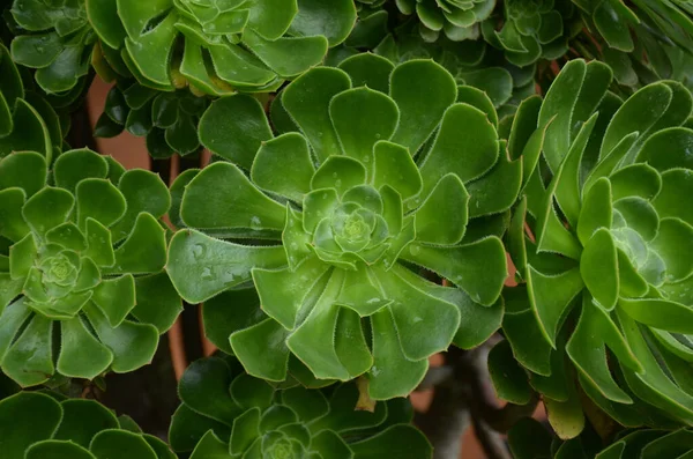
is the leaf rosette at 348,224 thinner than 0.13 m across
No.
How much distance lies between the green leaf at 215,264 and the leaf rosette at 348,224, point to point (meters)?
It comes to 0.079 m.
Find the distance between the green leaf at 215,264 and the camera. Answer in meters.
About 0.602 m.
